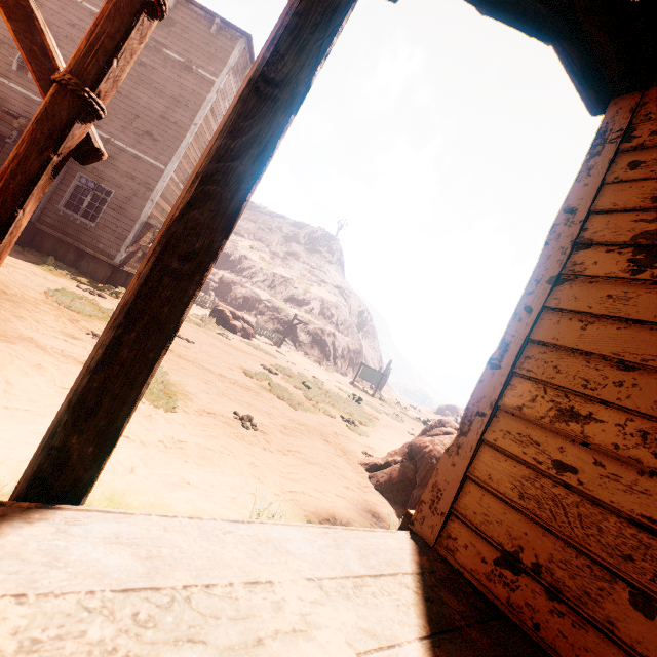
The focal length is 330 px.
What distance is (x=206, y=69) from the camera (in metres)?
12.7

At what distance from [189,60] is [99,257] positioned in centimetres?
830

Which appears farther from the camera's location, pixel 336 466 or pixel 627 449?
pixel 336 466

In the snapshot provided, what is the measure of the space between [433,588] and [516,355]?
49.2 inches

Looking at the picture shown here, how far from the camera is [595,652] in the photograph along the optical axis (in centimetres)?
126

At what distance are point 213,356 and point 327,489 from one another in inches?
258

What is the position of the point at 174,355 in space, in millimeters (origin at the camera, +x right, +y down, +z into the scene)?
(-3592, 632, 7637)

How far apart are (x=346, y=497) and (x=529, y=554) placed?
11.2 ft

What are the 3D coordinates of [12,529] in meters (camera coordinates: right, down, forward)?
(-0.73, 0.47, 0.76)

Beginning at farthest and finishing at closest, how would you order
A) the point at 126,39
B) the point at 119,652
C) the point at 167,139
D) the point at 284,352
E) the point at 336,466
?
the point at 284,352, the point at 167,139, the point at 336,466, the point at 126,39, the point at 119,652

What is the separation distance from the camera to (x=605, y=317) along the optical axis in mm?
1688

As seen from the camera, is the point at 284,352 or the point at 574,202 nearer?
the point at 574,202

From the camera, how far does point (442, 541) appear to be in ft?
5.89

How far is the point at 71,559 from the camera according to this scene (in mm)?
759

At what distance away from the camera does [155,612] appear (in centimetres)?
73

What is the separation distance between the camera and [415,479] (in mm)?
5586

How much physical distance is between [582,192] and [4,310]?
730cm

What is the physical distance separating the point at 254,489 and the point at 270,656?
3069 mm

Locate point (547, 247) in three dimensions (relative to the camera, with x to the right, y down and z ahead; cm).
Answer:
(135, -50, 203)

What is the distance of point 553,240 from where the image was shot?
2.02 meters

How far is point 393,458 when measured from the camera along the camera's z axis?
6402 millimetres

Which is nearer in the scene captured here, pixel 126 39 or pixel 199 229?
pixel 199 229

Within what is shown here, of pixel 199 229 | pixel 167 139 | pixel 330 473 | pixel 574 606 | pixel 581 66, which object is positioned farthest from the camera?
pixel 167 139
